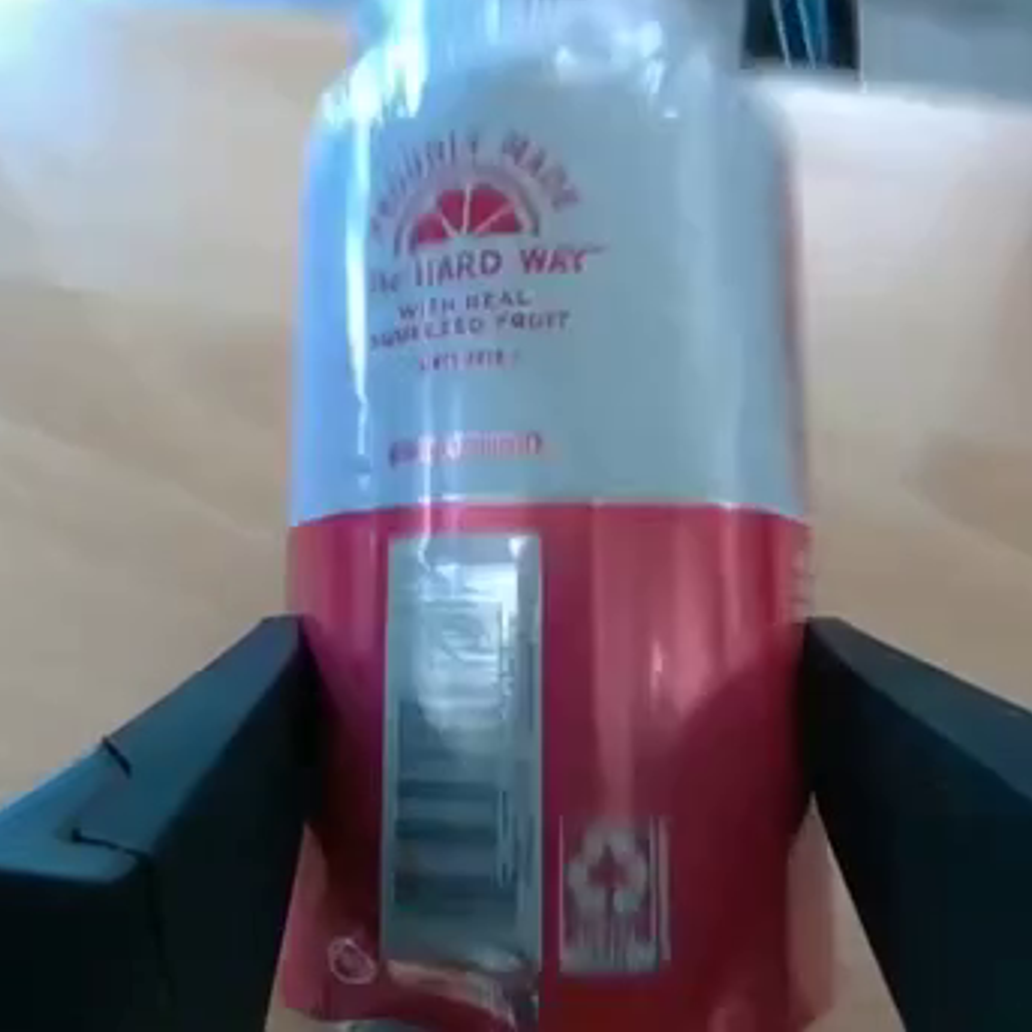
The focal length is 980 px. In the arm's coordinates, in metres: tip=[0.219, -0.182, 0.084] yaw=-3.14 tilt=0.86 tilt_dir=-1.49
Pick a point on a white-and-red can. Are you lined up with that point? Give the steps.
White-and-red can: at (549, 522)
Spot straight below the gripper: (578, 658)
Error right in the picture ≈ -0.003 m
Error up in the picture ≈ 0.003 m
Picture right, in the arm's axes = (cos(yaw), sin(yaw)) = (cos(-3.14), sin(-3.14)) = (-1.000, -0.002)
Picture up, in the arm's axes = (-sin(yaw), cos(yaw)) = (0.002, -1.000)
Move = error right × picture right + error up × picture up = -0.003 × (-1.000, -0.002) + 0.003 × (0.002, -1.000) = (0.003, -0.003) m
Target = tip + move = (0.219, -0.182) + (0.003, -0.003) = (0.222, -0.185) m
Length of the move = √(0.003² + (-0.003)²) = 0.004 m
Lined up (within 0.02 m)? 0.004 < 0.02, so yes
